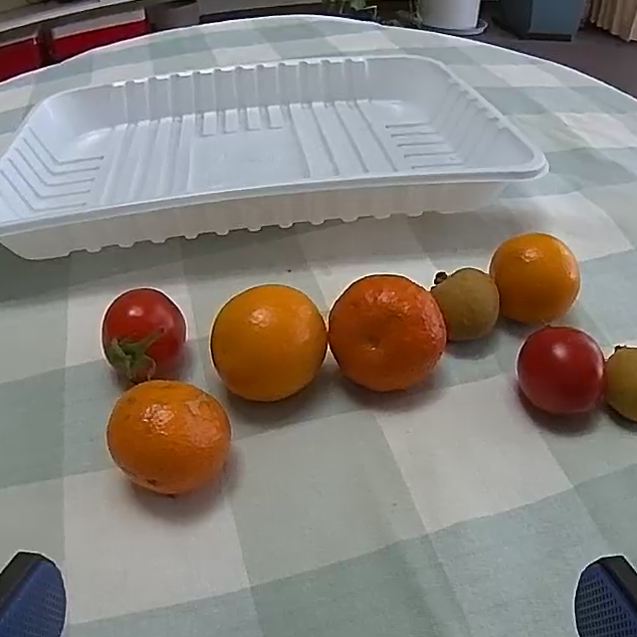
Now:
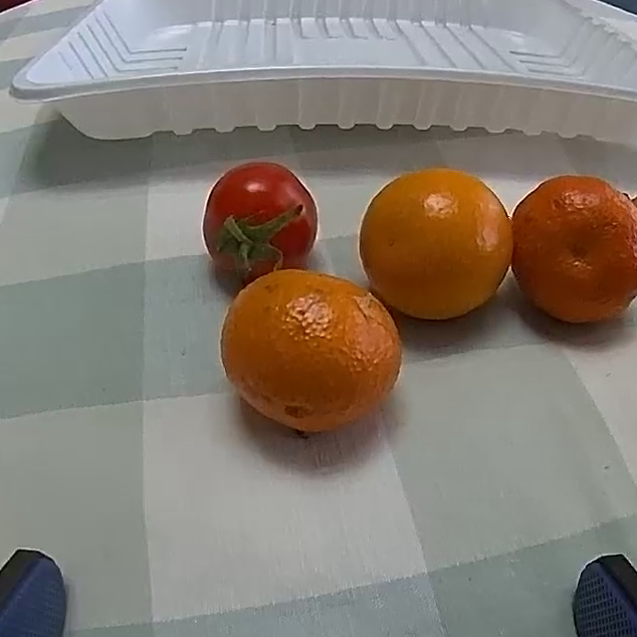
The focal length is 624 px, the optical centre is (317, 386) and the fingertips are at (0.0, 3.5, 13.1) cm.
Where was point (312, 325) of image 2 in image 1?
[155, 426]
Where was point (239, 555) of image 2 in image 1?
[121, 584]
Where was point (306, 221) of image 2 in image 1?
[173, 333]
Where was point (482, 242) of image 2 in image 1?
[297, 341]
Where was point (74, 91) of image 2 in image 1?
[3, 231]
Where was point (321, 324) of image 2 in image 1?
[160, 425]
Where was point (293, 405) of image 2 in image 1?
[151, 479]
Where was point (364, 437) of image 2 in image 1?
[211, 495]
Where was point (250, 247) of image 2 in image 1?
[131, 360]
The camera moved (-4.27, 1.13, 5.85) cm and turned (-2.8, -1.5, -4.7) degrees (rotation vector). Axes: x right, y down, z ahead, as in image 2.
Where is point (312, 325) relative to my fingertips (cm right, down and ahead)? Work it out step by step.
Match in image 1: (155, 426)
Lens distortion: small
With the camera's turn undone = (155, 426) rotated by (2.8, 1.5, 4.7) degrees = (171, 383)
Shift in x = 171 - 312 = -141 px
Pixels from centre = 171 - 317 = -146 px
Depth = (focal length * move right - pixels from centre * move ahead) / shift = (624 * (-4.27) - (-146) * 5.85) / (-141) = (-2664.48 - (-854.1)) / (-141) = -1810.38 / (-141) = 12.8 cm
Right of the camera = (x - centre x) * depth / focal length = (312 - 317) * 12.8 / 624 = -0.1 cm
Down from the camera = (y - centre y) * depth / focal length = (325 - 386) * 12.8 / 624 = -1.3 cm
Offset = (right, down, depth) - fingertips = (-0.1, -1.3, 12.8) - (0.0, 3.5, 13.1) = (-0.1, -4.8, -0.3) cm
Is that point where the fingertips would close? no
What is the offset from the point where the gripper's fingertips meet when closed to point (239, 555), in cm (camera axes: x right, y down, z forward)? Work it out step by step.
Match in image 1: (121, 584)
Lens distortion: too large to triangulate
Depth by eye: about 12.4 cm
Right of the camera: about -1.6 cm
Down from the camera: about 3.5 cm
Offset = (right, down, depth) - fingertips = (-1.6, 3.5, 12.4) - (0.0, 3.5, 13.1) = (-1.6, 0.0, -0.7) cm
Is that point where the fingertips would close? yes
